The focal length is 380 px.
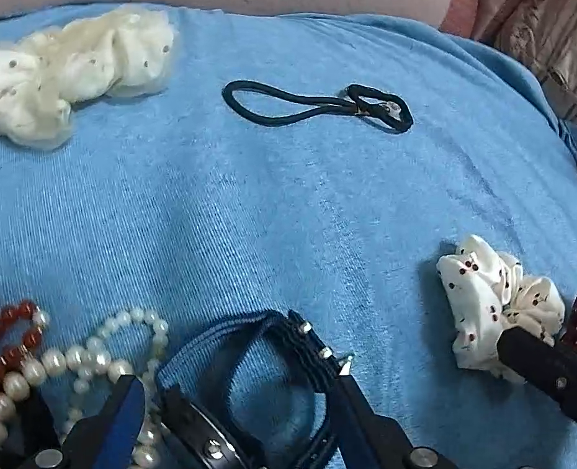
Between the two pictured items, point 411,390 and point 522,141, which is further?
point 522,141

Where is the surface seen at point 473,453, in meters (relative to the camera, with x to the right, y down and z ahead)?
(0.098, 0.105, 0.154)

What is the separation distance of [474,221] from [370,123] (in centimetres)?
10.2

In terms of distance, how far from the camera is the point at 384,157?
0.250 meters

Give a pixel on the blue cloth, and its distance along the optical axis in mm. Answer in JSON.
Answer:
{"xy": [241, 216], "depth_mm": 178}

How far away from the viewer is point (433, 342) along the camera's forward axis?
181 millimetres

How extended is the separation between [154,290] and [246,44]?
23.1cm

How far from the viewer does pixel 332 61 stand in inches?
12.23

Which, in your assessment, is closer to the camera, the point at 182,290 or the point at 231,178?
the point at 182,290

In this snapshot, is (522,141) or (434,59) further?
(434,59)

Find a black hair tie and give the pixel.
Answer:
(316,108)

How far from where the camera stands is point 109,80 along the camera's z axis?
0.183 metres

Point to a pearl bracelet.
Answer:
[91,365]

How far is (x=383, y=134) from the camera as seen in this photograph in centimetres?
26.7

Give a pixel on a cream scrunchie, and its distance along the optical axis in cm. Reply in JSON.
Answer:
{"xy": [73, 74], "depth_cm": 16.4}

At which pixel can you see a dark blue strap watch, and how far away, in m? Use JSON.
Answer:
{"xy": [241, 426], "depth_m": 0.116}

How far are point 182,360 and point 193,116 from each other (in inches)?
5.61

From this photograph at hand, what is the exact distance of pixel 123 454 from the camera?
0.262 feet

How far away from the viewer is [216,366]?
12.6 cm

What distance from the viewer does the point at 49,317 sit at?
12.3 centimetres

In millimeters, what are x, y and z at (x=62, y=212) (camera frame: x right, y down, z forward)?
(-101, -13, 150)

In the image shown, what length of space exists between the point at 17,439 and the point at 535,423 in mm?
264
